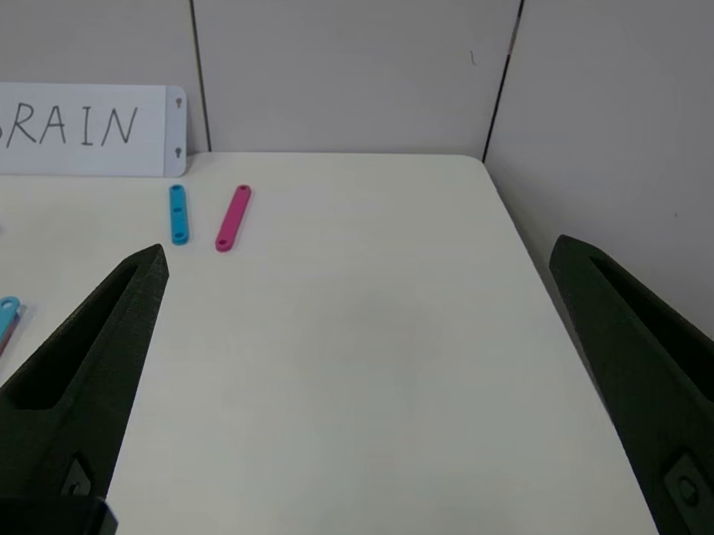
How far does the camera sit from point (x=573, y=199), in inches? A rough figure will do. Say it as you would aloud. twenty-four inches
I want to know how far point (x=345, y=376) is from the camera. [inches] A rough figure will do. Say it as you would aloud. seventeen inches
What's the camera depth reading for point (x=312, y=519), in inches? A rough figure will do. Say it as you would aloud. thirteen inches
